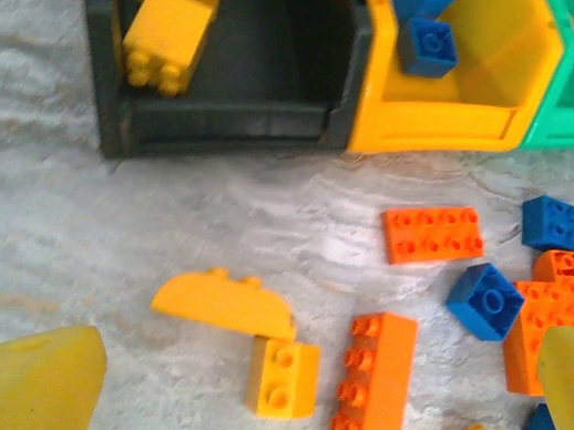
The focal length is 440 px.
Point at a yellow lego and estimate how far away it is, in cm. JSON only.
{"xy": [283, 378], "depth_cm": 18.8}
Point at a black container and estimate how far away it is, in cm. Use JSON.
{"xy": [278, 77], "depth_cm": 26.4}
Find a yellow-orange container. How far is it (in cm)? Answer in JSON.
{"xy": [478, 109], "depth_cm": 25.3}
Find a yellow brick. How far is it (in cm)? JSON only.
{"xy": [165, 38], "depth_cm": 21.1}
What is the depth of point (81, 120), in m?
0.220
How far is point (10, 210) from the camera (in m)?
0.197
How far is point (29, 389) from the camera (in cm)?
7.1
